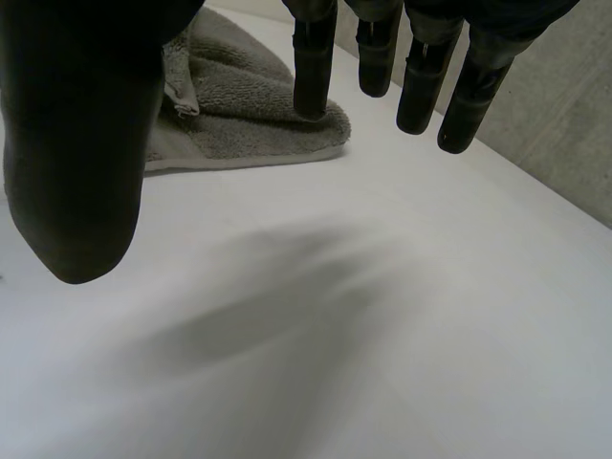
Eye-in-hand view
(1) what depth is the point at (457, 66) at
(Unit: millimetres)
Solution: 663
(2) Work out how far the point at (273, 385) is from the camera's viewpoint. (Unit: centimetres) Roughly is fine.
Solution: 21
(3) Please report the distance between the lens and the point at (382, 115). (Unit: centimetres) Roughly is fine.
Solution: 57
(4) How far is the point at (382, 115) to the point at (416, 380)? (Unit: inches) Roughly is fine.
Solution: 17
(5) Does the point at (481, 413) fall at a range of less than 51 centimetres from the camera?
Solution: yes
